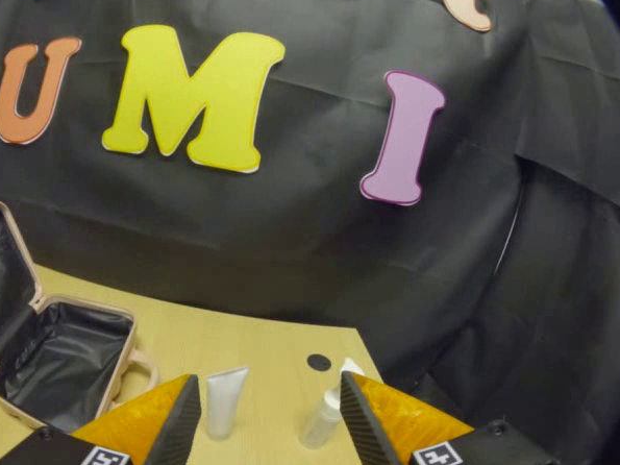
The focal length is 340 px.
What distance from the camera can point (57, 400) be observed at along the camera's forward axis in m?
0.34

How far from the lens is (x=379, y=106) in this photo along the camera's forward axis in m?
0.70

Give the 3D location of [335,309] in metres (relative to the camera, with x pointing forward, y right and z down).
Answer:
(0.866, 0.068, 0.221)

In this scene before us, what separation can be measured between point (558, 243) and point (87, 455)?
104.5 centimetres

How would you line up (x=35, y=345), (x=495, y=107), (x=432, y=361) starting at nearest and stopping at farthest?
(x=35, y=345) → (x=495, y=107) → (x=432, y=361)

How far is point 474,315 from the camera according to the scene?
3.229 feet

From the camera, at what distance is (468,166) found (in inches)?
31.77

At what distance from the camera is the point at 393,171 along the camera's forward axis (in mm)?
751

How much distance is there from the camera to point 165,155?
26.27 inches

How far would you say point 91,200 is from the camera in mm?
659

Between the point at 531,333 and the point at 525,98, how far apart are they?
2.470ft

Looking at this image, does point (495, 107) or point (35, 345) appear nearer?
point (35, 345)

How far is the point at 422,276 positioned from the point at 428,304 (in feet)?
0.37

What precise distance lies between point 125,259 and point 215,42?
1.948 ft

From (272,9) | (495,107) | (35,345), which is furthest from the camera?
(495,107)

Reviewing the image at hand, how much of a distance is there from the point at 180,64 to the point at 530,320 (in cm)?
114.9

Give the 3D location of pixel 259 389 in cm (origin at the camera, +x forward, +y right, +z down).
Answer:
(57.8, -8.7, 33.3)

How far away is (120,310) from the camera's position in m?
0.55

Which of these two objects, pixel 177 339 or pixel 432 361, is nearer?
pixel 177 339

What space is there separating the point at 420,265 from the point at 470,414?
2.012 ft

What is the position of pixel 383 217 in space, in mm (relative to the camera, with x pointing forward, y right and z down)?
(800, 176, -43)

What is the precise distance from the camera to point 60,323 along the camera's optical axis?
50.3cm
